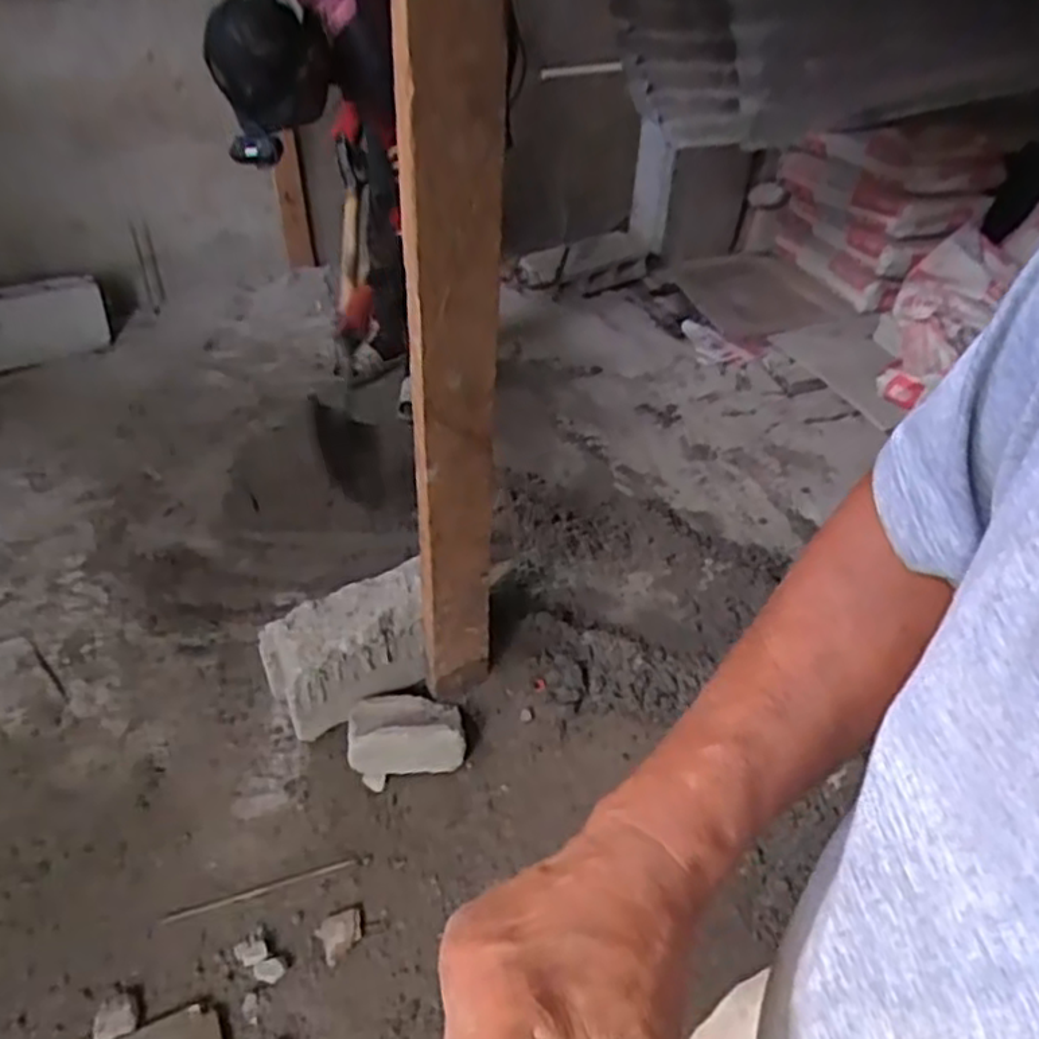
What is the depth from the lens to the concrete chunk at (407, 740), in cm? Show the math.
Opposite edges: (347, 735), (465, 735)
Actual size across the line of sight ≈ 20.1 cm
Size in pixels = 465 − 347 = 118 px
Focal length ≈ 860 px
Distance = focal length × actual size ÷ size in pixels = 860 × 20.1 ÷ 118 = 146.5 cm
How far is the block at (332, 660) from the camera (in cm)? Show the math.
Opposite edges: (270, 691), (422, 608)
Actual size across the line of sight ≈ 30.2 cm
Size in pixels = √((422 − 270)² + (691 − 608)²) = 173 px
Distance = focal length × actual size ÷ size in pixels = 860 × 30.2 ÷ 173 = 150.1 cm
